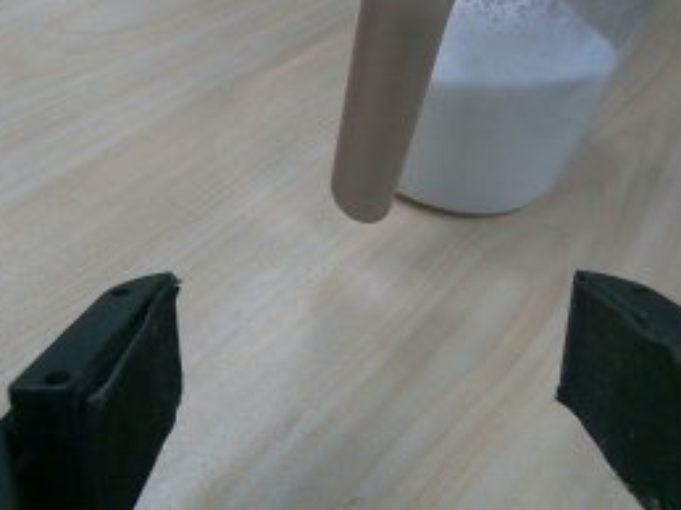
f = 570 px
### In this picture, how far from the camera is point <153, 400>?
0.085 m, roughly.

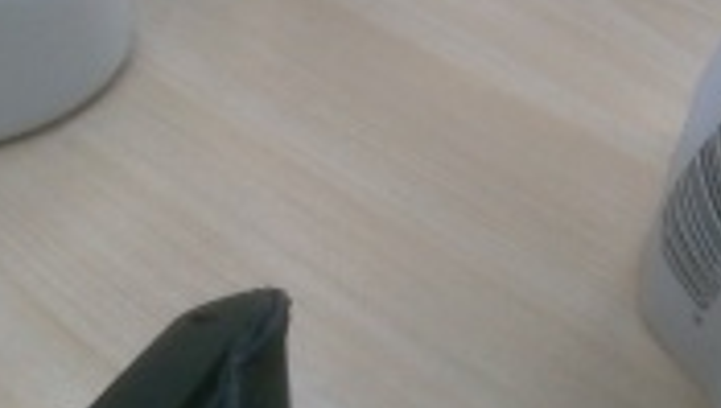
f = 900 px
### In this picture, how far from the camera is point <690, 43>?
0.250 m, roughly.

